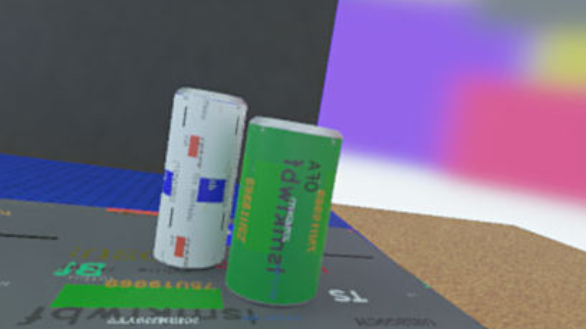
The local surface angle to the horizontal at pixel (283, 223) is 90 degrees.
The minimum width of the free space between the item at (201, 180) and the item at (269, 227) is 0.7 inches.
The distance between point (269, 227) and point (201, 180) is 2.8 inches.
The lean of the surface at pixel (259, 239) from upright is 0 degrees.
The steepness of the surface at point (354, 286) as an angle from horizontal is 0 degrees.
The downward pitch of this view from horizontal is 5 degrees.
